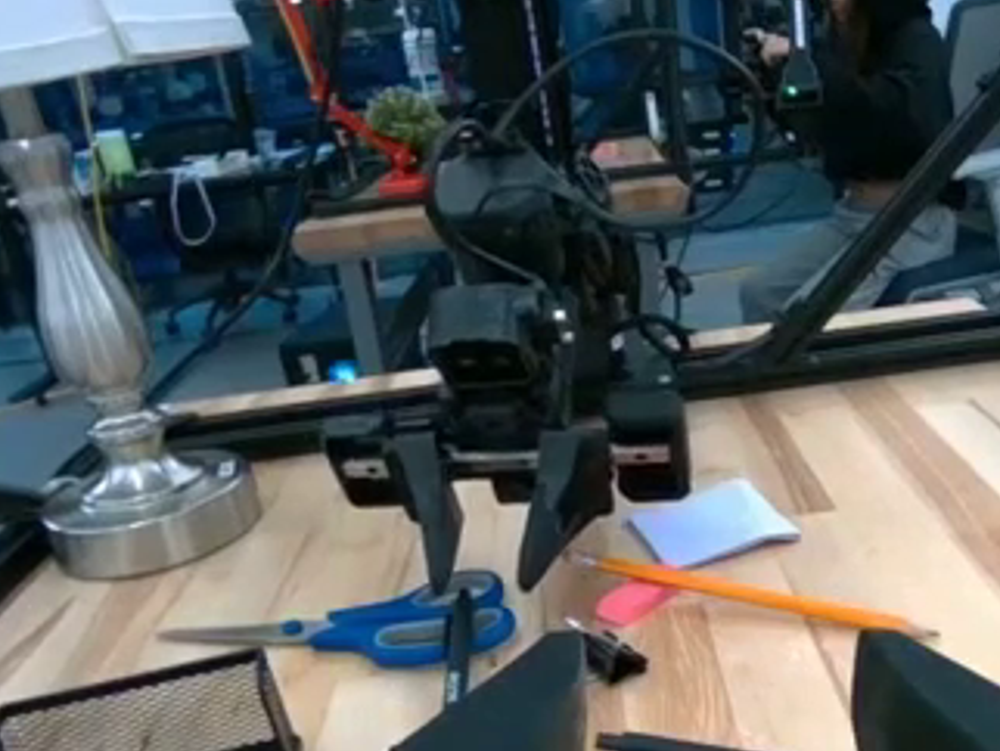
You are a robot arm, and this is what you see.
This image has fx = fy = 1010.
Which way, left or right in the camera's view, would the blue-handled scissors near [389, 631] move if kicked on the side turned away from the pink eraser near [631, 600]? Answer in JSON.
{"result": "right"}

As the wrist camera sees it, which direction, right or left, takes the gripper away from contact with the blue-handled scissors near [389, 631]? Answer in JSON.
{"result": "right"}

